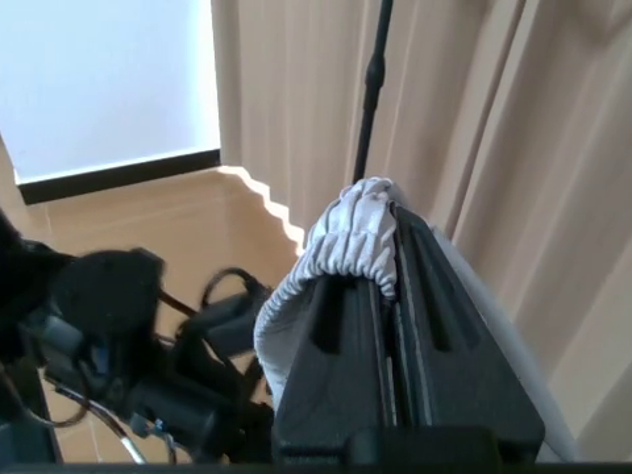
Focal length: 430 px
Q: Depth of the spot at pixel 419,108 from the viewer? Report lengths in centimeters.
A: Around 80.4 cm.
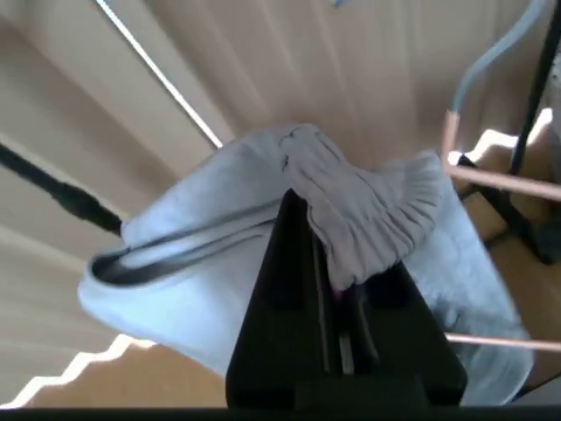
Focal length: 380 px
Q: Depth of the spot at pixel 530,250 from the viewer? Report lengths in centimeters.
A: Around 101.7 cm.
